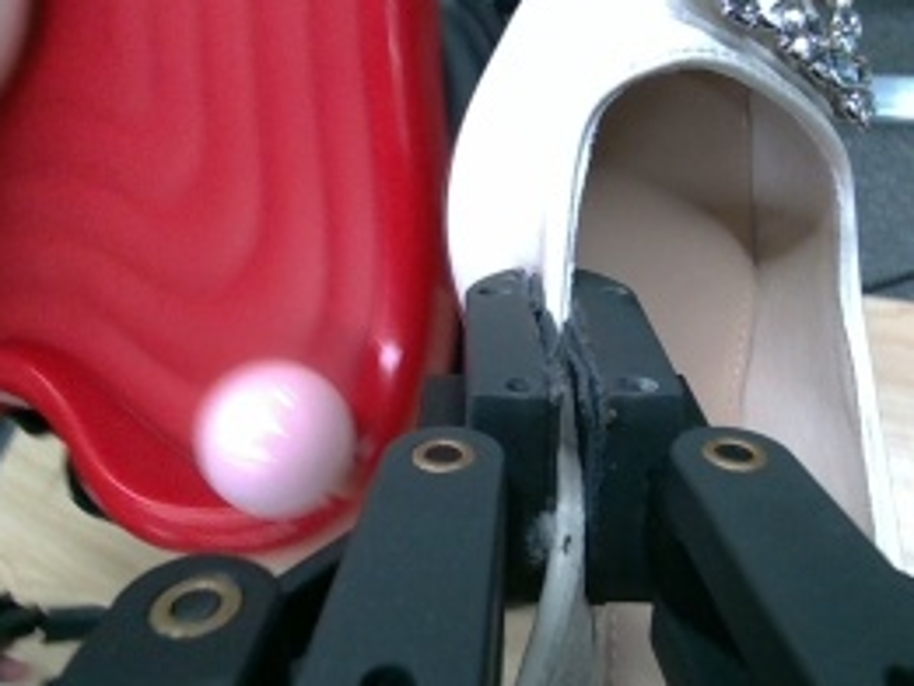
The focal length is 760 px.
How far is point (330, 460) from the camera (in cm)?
15.8
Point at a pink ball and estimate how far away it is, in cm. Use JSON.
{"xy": [274, 425], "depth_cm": 15.3}
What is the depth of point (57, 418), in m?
0.218
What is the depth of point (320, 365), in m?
0.187
